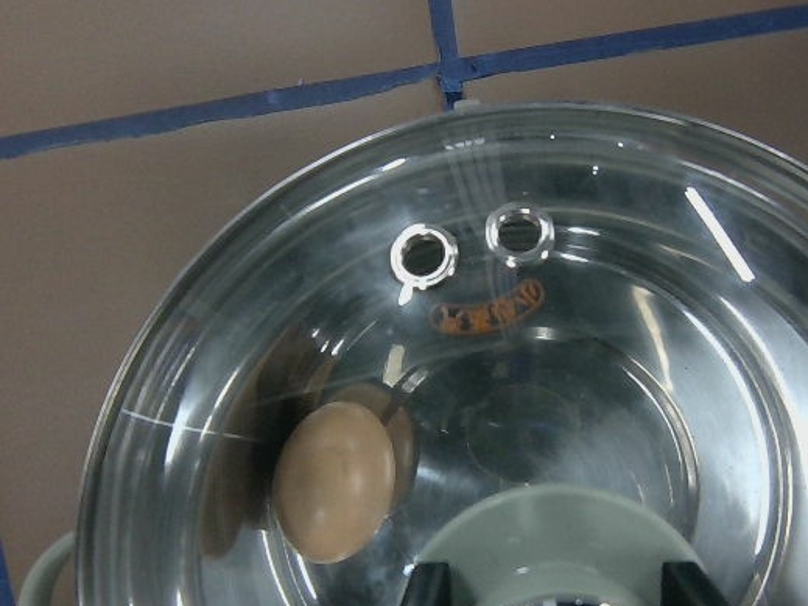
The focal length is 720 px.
Input: For someone looking through this camera's viewfinder, is the lid on their right or left?
Output: right
Input: Is the lid farther from the left or right edge of the photo?
Output: left
